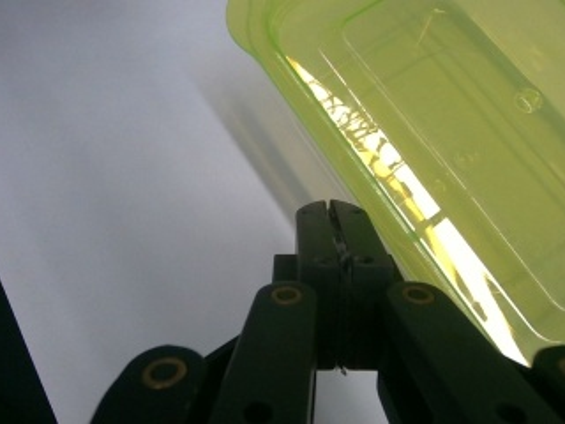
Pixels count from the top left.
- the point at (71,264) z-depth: 15.1cm
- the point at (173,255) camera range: 14.9cm
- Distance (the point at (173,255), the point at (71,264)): 4.0cm
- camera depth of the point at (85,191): 15.7cm
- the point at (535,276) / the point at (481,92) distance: 7.5cm
